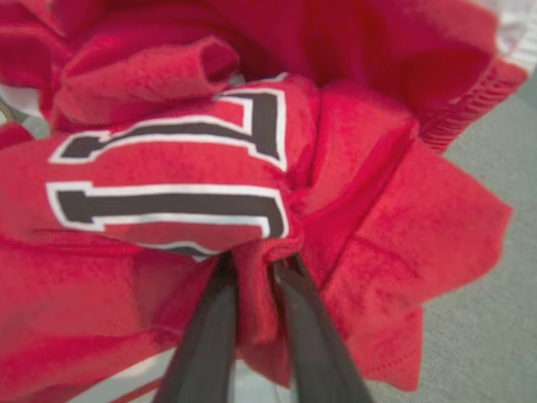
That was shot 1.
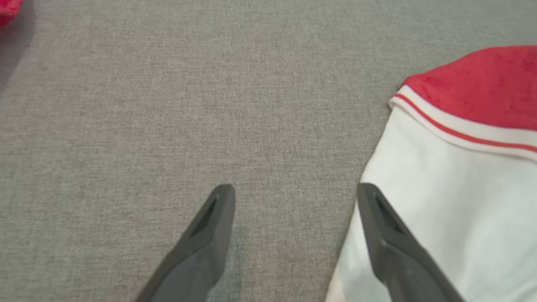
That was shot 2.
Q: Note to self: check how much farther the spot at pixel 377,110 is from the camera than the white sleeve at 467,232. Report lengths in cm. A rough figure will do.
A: 5cm
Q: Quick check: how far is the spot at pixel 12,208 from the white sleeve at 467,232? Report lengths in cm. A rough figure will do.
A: 19cm
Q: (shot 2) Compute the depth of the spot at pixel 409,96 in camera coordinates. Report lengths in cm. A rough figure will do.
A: 17cm
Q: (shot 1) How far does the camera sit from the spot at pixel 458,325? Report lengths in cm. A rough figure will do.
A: 14cm
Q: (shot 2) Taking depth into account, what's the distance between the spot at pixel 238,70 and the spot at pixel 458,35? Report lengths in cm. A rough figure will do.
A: 16cm
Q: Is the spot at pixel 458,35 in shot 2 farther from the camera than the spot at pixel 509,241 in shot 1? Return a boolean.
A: true
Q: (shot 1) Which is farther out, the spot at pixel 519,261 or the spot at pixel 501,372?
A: the spot at pixel 519,261
